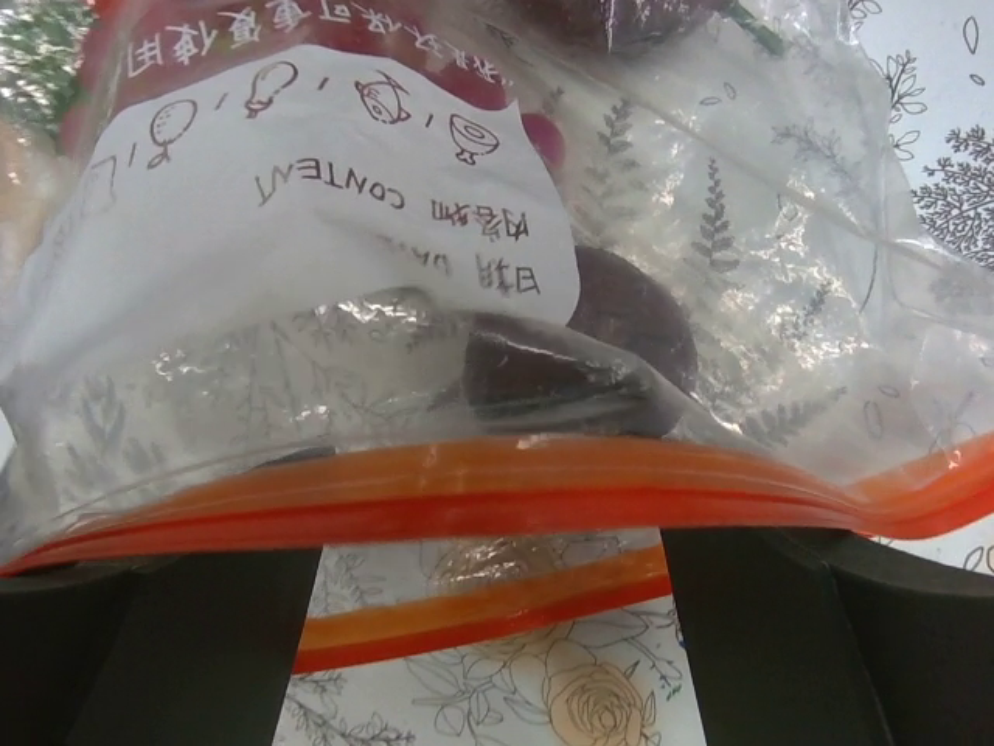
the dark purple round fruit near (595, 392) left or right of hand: right
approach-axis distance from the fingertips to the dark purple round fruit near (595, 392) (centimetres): 1.0
